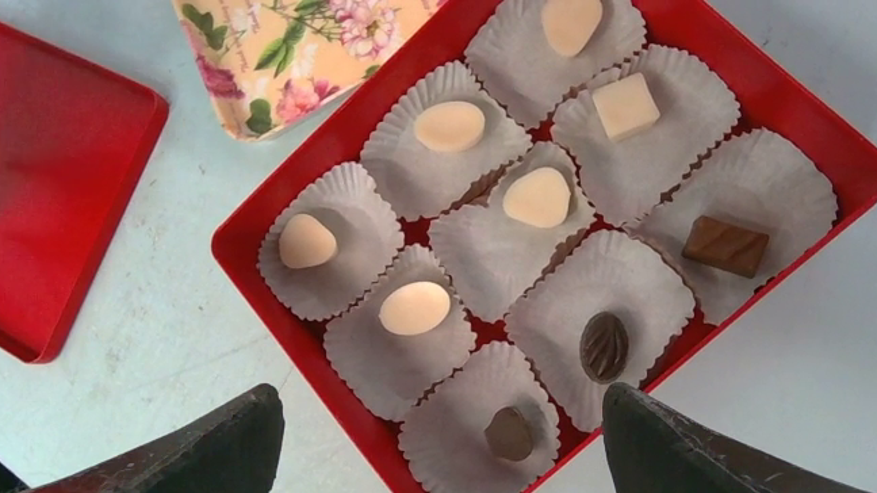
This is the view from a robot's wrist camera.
<question>Which is nearer to us in this shot, the flower-printed tray located at <283, 50> or the chocolate located at <726, 247>?
A. the chocolate
B. the flower-printed tray</question>
<answer>A</answer>
<question>the chocolate located at <726, 247> how wide
A. 22 mm
B. 6 mm
C. 12 mm
D. 42 mm</question>
<answer>A</answer>
<question>What is the maximum extent of the chocolate located at <726, 247>?
A. 9 mm
B. 34 mm
C. 22 mm
D. 14 mm</question>
<answer>B</answer>
<question>Find the depth of the red box located at <781, 107>.
A. 1014 mm
B. 511 mm
C. 258 mm
D. 2011 mm</question>
<answer>C</answer>
